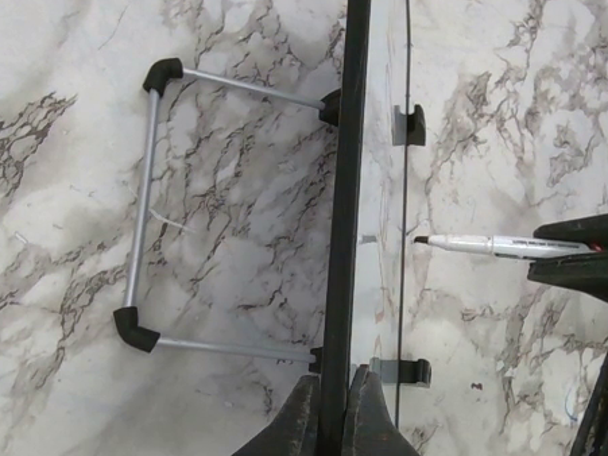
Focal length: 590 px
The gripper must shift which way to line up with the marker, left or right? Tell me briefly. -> Right, no doubt.
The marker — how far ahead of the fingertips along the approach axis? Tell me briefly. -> Around 11.2 cm to go.
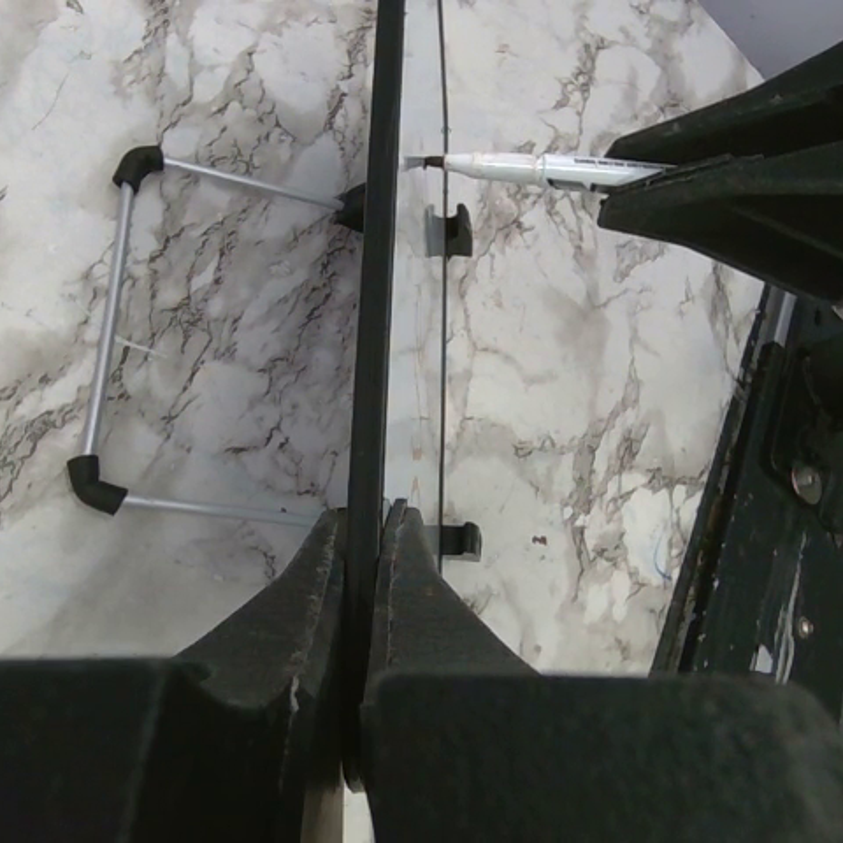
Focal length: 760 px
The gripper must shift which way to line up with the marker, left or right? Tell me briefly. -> Right, no doubt.
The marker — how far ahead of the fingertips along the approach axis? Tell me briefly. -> Around 12.0 cm to go.
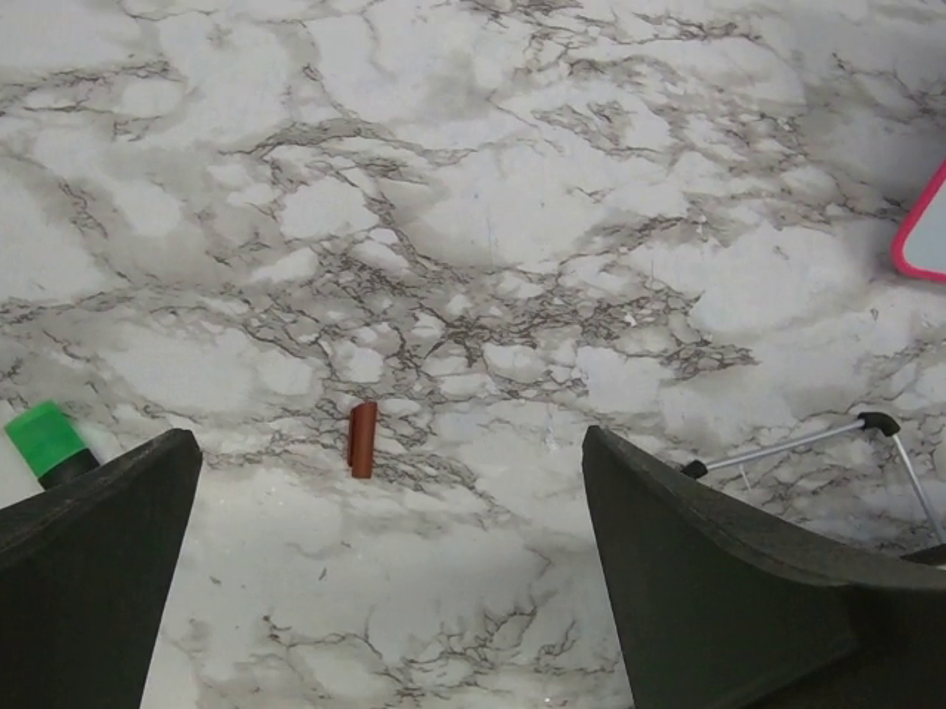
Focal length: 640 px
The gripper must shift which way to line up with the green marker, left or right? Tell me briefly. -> Left, no doubt.
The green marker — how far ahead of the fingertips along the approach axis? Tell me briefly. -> Around 9.5 cm to go.
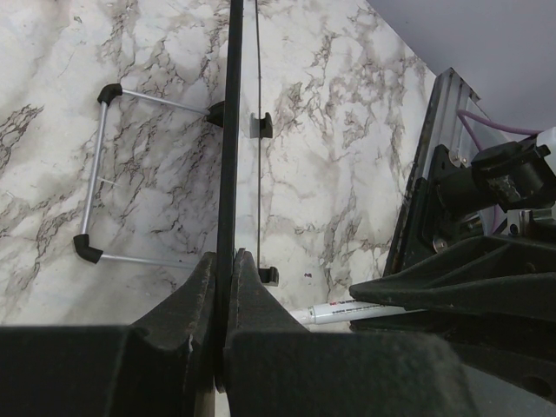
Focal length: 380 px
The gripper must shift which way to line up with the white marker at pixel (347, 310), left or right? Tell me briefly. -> Right, no doubt.
